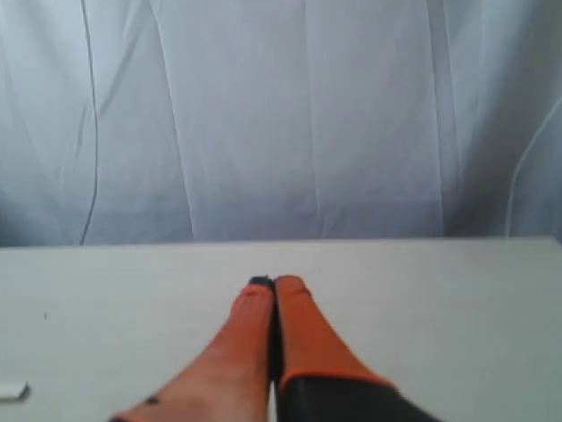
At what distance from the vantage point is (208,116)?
775 millimetres

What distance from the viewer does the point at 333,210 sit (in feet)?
2.65

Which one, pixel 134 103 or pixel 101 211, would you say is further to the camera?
pixel 101 211

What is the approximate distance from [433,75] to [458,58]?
0.04 metres

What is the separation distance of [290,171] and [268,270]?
0.728 ft

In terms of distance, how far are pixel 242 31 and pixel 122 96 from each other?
24.8 centimetres

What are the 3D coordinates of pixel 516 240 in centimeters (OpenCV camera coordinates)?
(35.9, 4.4, 68.0)

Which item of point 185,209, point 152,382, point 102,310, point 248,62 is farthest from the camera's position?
point 185,209

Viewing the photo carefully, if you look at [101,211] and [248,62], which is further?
[101,211]

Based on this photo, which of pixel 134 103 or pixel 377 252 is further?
pixel 134 103

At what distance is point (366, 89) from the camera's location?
0.72 m

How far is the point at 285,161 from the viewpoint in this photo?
787 millimetres

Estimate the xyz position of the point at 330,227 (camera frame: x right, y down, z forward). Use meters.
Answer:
(0.092, 0.030, 0.821)

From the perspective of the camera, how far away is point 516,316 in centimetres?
51.1

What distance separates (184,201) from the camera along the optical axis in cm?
84.2

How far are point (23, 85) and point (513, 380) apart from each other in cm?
87.0

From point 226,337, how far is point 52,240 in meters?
0.95

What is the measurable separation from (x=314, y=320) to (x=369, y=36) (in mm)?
684

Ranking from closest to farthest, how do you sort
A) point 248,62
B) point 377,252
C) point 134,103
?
point 377,252, point 248,62, point 134,103

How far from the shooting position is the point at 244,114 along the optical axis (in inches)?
30.15

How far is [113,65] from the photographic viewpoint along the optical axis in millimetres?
763

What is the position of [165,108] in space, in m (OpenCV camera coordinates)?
(-0.207, -0.184, 0.781)

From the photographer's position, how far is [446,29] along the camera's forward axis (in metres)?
0.68
